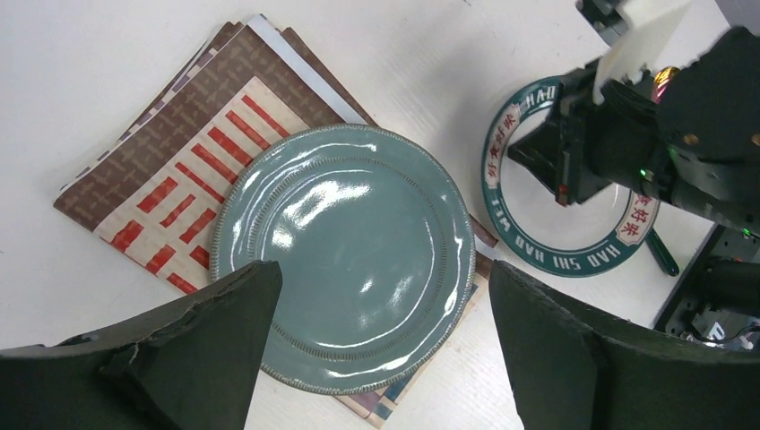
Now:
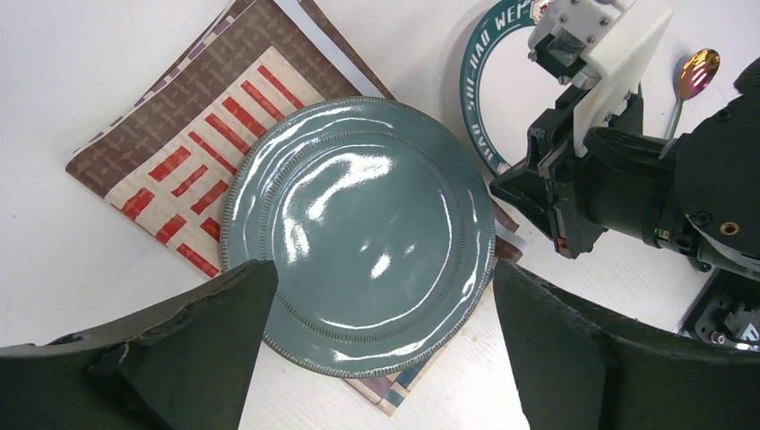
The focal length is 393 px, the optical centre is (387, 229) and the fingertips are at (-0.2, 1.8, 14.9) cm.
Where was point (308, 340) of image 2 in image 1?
[298, 361]
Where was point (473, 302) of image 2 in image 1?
[456, 316]
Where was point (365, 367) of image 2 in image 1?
[354, 384]
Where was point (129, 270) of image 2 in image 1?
[120, 301]
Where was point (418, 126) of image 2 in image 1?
[401, 151]
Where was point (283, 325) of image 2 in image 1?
[274, 347]
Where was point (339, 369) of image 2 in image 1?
[329, 387]
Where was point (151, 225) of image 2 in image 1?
[141, 256]
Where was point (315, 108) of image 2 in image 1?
[300, 136]
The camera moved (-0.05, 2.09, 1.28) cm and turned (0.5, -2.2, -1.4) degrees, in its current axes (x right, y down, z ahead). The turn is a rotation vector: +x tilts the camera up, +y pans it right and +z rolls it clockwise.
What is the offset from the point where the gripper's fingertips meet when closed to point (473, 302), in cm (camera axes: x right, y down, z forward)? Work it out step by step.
In image 1: (456, 316)
Lens distortion: small
Without the rotation = (456, 316) rotated by (-0.5, 2.2, 1.4) degrees = (470, 322)
Disparity in y = 322 - 302 = 20 px
Pixels from centre = 322 - 229 = 93 px
Depth = (focal length × move down - pixels from centre × move ahead) / disparity = (393 × 2.09 - 93 × 1.28) / 20 = (821.37 - 119.04) / 20 = 702.33 / 20 = 35.1 cm
Right of the camera = (x - centre x) × depth / focal length = (473 - 387) × 35.1 / 393 = 7.7 cm
Down from the camera = (y - centre y) × depth / focal length = (302 - 229) × 35.1 / 393 = 6.5 cm
From the fingertips = (right, down, depth) - fingertips = (7.7, 6.5, 35.1) - (-0.2, 1.8, 14.9) = (7.9, 4.7, 20.2) cm
Between the fingers? no
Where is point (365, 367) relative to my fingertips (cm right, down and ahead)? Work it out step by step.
In image 1: (354, 384)
Lens distortion: small
Without the rotation = (354, 384) rotated by (-0.5, 2.2, 1.4) degrees = (365, 387)
Disparity in y = 387 - 367 = 20 px
Pixels from centre = 387 - 229 = 158 px
Depth = (focal length × move down - pixels from centre × move ahead) / disparity = (393 × 2.09 - 158 × 1.28) / 20 = (821.37 - 202.24) / 20 = 619.13 / 20 = 31.0 cm
Right of the camera = (x - centre x) × depth / focal length = (365 - 387) × 31.0 / 393 = -1.7 cm
Down from the camera = (y - centre y) × depth / focal length = (367 - 229) × 31.0 / 393 = 10.9 cm
From the fingertips = (right, down, depth) - fingertips = (-1.7, 10.9, 31.0) - (-0.2, 1.8, 14.9) = (-1.5, 9.1, 16.1) cm
Between the fingers? no
